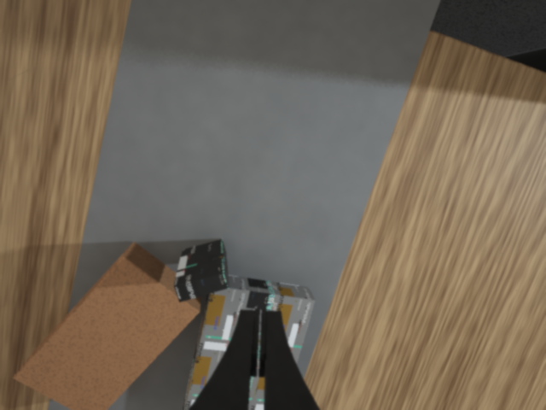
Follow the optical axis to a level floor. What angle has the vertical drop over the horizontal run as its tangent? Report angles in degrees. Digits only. 73
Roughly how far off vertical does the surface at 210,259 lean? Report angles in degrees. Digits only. 0
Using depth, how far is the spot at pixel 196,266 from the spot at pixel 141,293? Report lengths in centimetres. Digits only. 4.7
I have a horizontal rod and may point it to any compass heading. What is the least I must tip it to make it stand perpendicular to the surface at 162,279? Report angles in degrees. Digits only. 1
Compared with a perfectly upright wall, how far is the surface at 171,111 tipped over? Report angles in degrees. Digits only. 90
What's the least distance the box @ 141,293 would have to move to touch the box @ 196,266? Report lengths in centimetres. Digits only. 1.2
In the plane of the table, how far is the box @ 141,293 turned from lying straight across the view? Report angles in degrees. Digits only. 46
